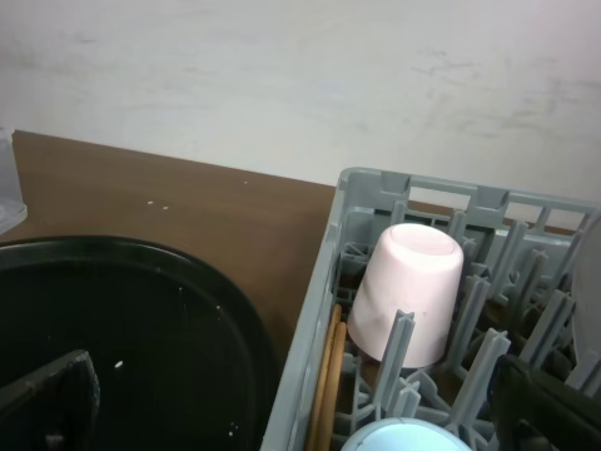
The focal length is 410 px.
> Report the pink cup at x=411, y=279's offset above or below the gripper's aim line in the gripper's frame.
The gripper should go 72 mm down.
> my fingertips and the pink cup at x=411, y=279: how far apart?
189 mm in a straight line.
